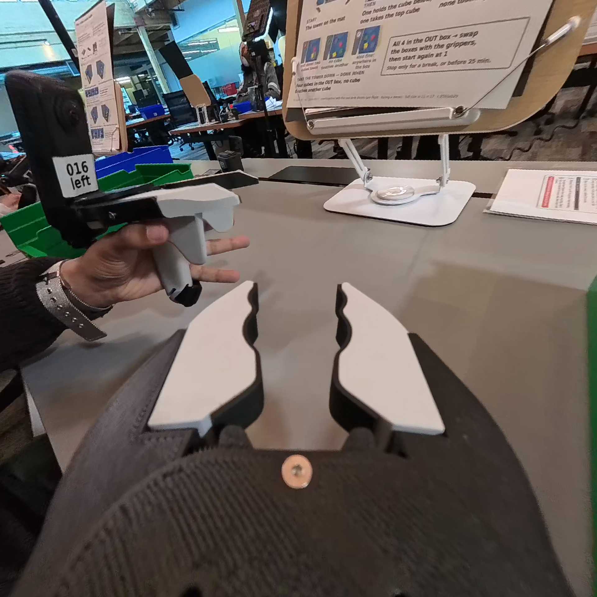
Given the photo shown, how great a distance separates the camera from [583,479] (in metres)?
0.146

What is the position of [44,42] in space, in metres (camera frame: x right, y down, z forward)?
(-4.467, -4.500, 4.401)

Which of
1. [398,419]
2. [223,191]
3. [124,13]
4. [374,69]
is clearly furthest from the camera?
[124,13]

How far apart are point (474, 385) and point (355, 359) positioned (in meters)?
0.170

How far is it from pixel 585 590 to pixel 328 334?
20.1cm

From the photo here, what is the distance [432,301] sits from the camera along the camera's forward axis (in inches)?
10.40

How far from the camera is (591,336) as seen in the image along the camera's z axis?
200 millimetres

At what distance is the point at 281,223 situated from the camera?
1.525 feet

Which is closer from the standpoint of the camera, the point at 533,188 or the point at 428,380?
the point at 428,380

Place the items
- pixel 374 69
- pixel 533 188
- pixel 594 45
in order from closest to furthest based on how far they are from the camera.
pixel 374 69 < pixel 533 188 < pixel 594 45

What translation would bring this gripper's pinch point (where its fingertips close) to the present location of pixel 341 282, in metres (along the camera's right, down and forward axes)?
(0.054, -0.013, 0.167)

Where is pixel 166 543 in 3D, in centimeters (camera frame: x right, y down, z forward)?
(-2.2, 4.0, 4.1)

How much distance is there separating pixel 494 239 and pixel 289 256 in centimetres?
27.0

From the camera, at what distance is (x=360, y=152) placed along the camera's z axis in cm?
305.2

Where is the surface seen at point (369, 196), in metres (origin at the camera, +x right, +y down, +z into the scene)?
(0.133, -0.193, 0.472)

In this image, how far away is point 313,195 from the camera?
0.535 m

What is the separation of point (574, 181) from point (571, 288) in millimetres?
272

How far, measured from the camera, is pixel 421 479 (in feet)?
0.163

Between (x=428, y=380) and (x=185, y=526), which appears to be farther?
(x=428, y=380)

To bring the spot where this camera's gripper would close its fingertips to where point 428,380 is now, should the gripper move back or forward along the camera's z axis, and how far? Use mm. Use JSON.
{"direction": "back", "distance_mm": 70}

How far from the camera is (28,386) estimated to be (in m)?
0.276

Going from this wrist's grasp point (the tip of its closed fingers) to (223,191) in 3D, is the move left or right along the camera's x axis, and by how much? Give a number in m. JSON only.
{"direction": "left", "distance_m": 0.053}

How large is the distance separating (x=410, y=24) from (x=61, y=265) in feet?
1.460

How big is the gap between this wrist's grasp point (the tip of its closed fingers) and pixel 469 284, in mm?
225

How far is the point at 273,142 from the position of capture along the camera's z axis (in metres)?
2.019

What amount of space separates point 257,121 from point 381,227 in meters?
2.181

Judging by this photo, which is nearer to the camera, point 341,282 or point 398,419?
point 398,419
